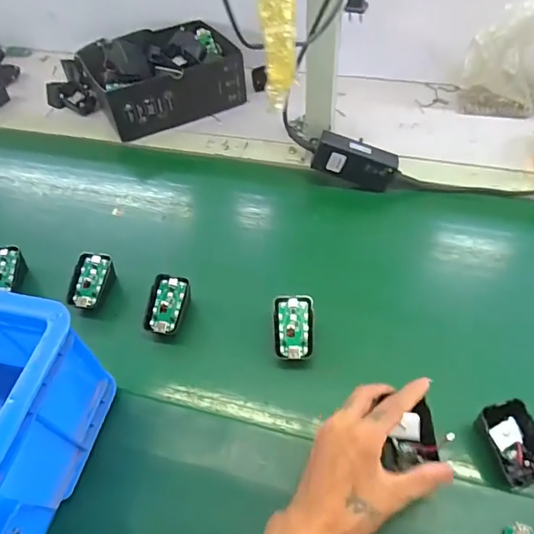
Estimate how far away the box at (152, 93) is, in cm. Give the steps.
Endpoints: (96, 97), (240, 49)
Real size ≈ 26.9 cm
Size in pixels = sqrt((240 - 96)^2 + (97 - 49)^2) = 152 px
Focal length ≈ 450 px
Distance = focal length * real size / size in pixels = 450 * 26.9 / 152 = 79.6 cm
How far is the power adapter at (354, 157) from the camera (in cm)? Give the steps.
Endpoints: (316, 147), (394, 177)
Real size ≈ 11.7 cm
Size in pixels = sqrt((394 - 316)^2 + (177 - 147)^2) = 84 px
Distance = focal length * real size / size in pixels = 450 * 11.7 / 84 = 62.7 cm
